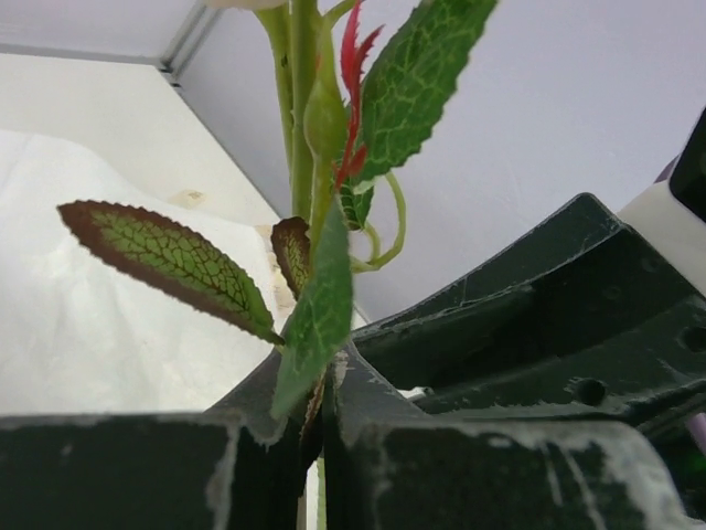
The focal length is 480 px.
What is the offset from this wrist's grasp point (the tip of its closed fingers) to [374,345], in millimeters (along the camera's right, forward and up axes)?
(18, 7, -7)

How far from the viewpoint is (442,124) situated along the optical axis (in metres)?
0.639

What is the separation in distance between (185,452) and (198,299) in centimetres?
6.2

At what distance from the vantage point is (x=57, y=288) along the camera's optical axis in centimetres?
37.2

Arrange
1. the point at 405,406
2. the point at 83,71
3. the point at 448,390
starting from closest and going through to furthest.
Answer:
the point at 405,406 → the point at 448,390 → the point at 83,71

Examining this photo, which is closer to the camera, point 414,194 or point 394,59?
point 394,59

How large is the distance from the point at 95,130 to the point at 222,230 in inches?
6.93

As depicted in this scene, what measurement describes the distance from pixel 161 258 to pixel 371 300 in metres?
0.673

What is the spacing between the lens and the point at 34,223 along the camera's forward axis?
38.8cm

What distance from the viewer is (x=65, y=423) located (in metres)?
0.033

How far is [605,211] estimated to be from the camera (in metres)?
0.173

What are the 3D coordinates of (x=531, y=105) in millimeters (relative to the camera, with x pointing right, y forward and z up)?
(217, 597, 195)

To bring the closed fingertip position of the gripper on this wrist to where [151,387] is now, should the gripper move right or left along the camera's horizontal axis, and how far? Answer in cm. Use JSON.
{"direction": "left", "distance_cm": 15.5}

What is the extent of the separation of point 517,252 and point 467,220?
19.89 inches

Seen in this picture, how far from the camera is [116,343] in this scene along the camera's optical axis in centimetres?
38.2

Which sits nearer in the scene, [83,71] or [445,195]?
[83,71]

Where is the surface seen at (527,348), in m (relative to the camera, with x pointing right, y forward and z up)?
(0.061, 0.172, -0.029)

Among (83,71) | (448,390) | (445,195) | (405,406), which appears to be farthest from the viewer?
(445,195)

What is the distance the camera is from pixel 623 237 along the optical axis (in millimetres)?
167

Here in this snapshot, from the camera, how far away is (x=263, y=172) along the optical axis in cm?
75.3

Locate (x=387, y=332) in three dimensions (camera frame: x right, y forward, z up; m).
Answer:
(0.011, 0.158, -0.022)

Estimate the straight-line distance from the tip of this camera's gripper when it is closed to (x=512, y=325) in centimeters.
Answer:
7.3

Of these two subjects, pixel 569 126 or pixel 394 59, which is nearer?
pixel 394 59

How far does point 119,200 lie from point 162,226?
0.433 metres

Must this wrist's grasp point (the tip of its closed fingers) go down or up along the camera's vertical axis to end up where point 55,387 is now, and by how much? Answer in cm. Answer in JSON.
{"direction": "down", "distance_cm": 6.9}

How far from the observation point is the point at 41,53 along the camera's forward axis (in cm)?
53.1

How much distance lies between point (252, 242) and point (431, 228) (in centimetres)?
26.1
